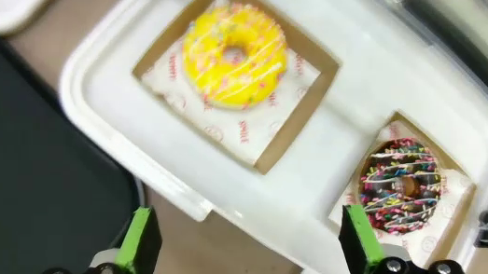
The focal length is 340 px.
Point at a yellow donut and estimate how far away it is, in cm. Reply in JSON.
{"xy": [229, 84], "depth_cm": 27.5}
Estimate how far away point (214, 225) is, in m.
0.29
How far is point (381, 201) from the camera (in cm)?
28.1
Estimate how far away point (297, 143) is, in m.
0.32
